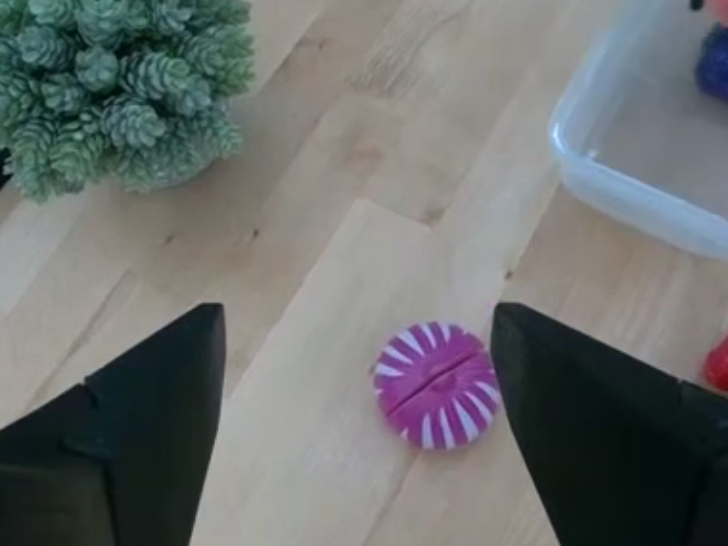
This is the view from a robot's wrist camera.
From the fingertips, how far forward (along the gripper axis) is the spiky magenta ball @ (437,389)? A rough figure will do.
13 cm

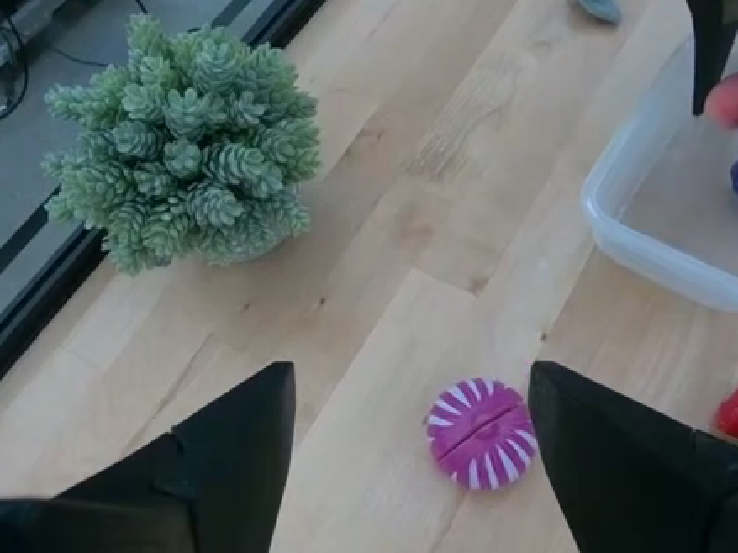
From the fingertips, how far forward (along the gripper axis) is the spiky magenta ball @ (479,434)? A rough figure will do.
13 cm

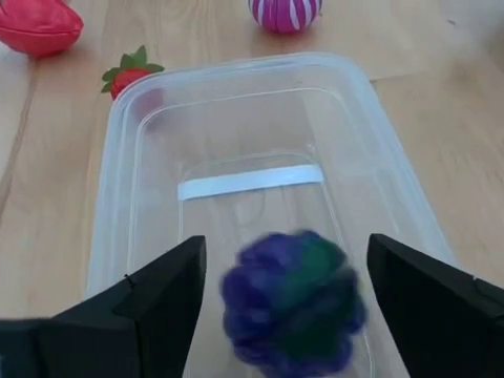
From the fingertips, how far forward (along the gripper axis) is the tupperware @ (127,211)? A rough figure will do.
4 cm

